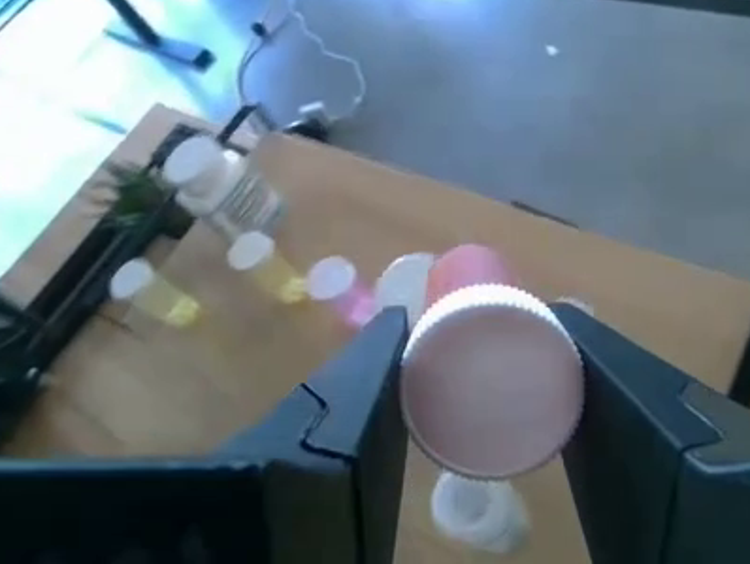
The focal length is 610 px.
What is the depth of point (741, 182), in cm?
143.5
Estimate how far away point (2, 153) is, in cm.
265.6
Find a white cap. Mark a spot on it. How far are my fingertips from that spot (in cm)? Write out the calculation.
Where the fingertips would meet: at (483, 331), depth ≈ 10.9 cm
White cap: at (134, 274), depth ≈ 39.8 cm
Forward = object depth - fingertip depth = 39.8 - 10.9 = 28.9 cm
Right of the fingertips ≈ -20.1 cm
Down from the fingertips ≈ 1.2 cm
Total distance = √(forward² + right² + down²) = √(28.9² + (-20.1)² + 1.2²) = 35.2 cm
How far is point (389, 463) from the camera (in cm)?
7.5
